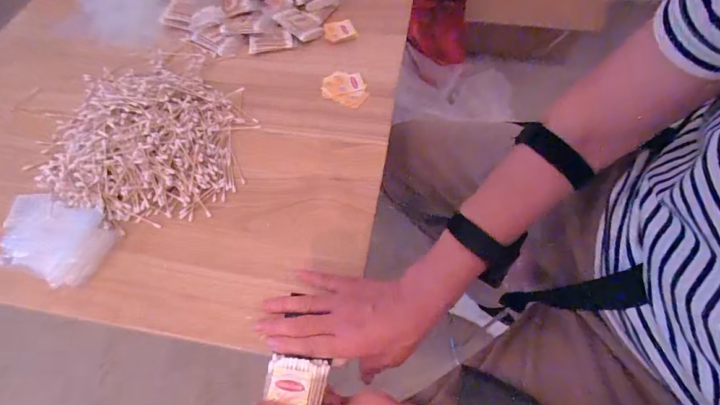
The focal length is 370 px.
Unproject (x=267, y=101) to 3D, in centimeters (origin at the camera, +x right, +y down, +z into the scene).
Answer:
(-14.6, -15.9, 57.1)

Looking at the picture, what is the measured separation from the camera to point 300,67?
1.998ft

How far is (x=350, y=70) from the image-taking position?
587mm

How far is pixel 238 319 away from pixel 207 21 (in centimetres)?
51.4

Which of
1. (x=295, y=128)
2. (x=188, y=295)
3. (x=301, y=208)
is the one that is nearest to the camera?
(x=188, y=295)

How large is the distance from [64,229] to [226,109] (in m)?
0.259

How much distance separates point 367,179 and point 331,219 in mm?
75

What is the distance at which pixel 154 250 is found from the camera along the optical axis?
1.472ft

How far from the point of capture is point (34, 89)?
583 mm

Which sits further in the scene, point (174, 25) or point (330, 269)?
point (174, 25)

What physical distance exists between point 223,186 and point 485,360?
0.384 metres

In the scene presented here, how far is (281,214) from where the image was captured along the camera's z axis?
18.41 inches

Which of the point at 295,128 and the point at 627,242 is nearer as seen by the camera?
the point at 627,242

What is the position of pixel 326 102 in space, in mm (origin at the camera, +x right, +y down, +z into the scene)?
(-52, -155, 565)

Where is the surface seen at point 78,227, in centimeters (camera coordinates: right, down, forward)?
(-33.8, 3.0, 43.5)

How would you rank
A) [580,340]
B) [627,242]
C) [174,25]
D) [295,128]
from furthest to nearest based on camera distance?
[174,25], [295,128], [580,340], [627,242]

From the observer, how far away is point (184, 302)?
412 millimetres

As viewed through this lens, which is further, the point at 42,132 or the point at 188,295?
the point at 42,132

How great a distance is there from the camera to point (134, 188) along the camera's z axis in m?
0.467

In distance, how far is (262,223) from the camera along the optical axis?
0.462m

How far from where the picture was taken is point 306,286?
41.6 cm

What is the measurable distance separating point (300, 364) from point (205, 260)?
0.572ft

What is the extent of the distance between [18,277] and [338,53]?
20.96 inches
